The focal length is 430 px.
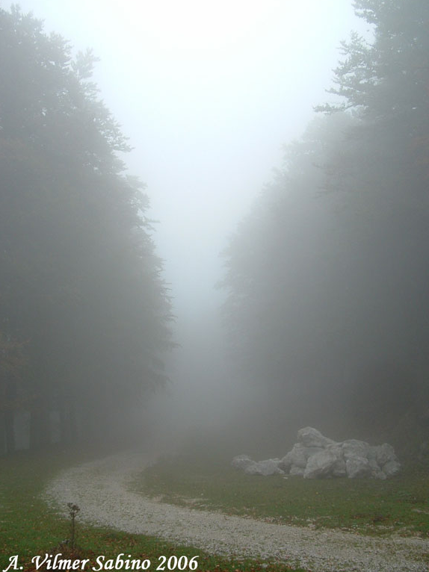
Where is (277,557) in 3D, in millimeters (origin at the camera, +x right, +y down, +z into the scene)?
(1190, 5113, 8189)

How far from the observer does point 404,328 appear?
932 inches

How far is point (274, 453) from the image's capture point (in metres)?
23.3

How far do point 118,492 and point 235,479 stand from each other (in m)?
4.80

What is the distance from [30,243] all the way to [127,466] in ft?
40.1

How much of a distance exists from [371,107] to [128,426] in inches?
1254

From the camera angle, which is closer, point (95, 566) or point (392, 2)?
point (95, 566)

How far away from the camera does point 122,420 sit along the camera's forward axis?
38.1 m

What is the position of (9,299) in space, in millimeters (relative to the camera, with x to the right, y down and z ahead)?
(-10216, 646, 21593)

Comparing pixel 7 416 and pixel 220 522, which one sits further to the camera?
pixel 7 416

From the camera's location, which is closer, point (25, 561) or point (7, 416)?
point (25, 561)

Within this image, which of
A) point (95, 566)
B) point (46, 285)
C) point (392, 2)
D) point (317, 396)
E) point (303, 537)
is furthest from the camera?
point (317, 396)

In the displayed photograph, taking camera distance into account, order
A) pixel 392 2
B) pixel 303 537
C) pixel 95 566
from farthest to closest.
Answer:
pixel 392 2 > pixel 303 537 > pixel 95 566

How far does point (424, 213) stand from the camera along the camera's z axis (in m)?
18.3

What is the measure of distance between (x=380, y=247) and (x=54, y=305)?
680 inches

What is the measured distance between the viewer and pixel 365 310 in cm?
2460

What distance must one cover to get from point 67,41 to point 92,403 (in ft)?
77.9

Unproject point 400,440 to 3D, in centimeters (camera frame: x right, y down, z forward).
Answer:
(843, 703, 1966)

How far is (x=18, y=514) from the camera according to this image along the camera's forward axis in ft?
39.4

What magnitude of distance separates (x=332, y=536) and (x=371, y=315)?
661 inches

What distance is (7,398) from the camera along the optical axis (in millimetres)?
21677

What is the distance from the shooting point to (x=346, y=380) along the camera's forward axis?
30.2 meters

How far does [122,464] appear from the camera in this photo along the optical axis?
21918 millimetres
